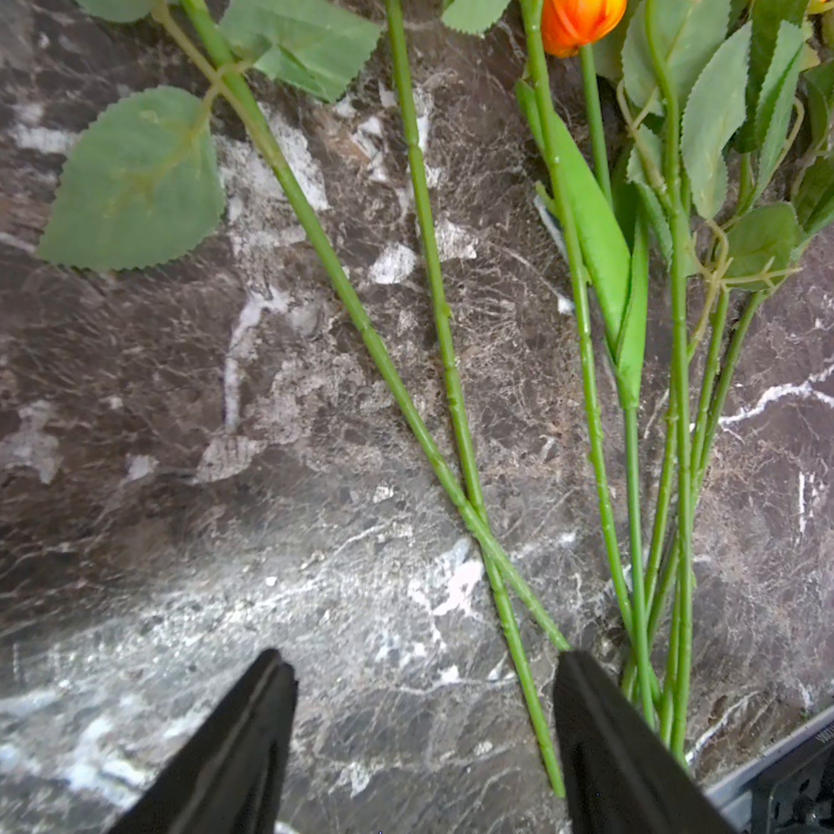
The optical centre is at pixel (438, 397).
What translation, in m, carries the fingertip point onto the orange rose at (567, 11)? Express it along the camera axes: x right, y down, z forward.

(0.048, -0.174, 0.068)

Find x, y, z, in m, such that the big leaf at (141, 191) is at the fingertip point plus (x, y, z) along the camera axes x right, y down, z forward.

(-0.073, -0.101, 0.029)

